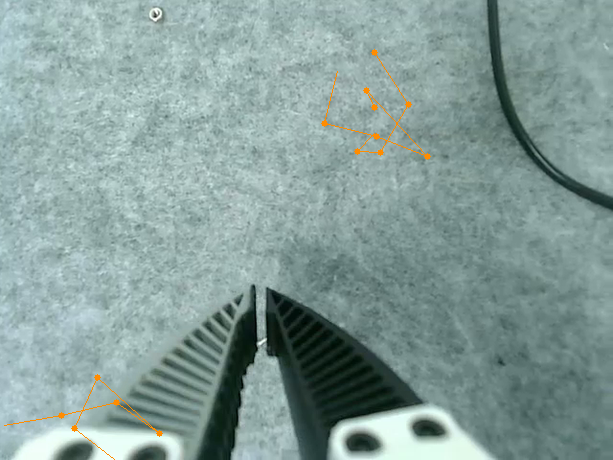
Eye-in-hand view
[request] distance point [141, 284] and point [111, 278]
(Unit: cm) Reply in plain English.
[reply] The straight-line distance between point [141, 284] and point [111, 278] is 1.3 centimeters.
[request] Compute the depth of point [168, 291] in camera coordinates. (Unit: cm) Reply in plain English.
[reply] The camera depth at point [168, 291] is 17.8 centimeters.
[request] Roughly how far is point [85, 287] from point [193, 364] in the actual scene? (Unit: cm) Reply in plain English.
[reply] As the crow flies, point [85, 287] to point [193, 364] is 11.5 centimeters.
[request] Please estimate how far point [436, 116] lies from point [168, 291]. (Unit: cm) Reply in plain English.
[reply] The actual distance between point [436, 116] and point [168, 291] is close to 12.8 centimeters.
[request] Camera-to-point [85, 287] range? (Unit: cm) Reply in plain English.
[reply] Point [85, 287] has a depth from the camera of 18.2 centimeters.
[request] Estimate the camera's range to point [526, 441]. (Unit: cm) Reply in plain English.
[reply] The camera is separated from point [526, 441] by 16.5 centimeters.
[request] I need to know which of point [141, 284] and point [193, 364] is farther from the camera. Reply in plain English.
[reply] Depth comparison of point [141, 284] and point [193, 364]: the farther is point [141, 284].
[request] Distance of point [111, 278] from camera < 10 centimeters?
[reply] no
